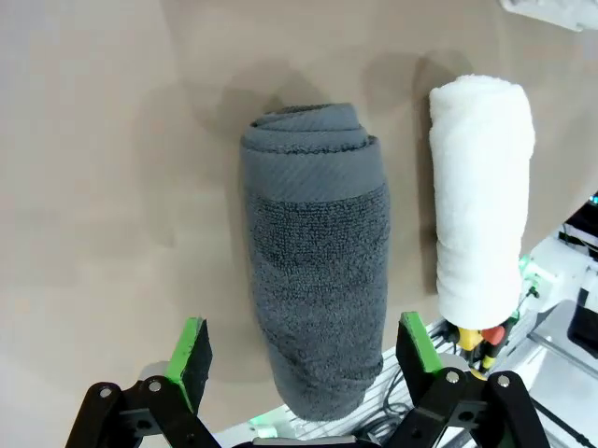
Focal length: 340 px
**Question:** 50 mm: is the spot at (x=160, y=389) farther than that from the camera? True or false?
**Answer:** True.

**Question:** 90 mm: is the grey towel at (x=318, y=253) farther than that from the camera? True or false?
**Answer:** True.

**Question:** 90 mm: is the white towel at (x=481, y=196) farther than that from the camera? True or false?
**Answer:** True.

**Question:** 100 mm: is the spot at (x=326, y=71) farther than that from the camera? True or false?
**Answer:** True.

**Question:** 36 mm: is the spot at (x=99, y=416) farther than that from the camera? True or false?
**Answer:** True.

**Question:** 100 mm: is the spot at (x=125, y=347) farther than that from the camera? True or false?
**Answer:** True.

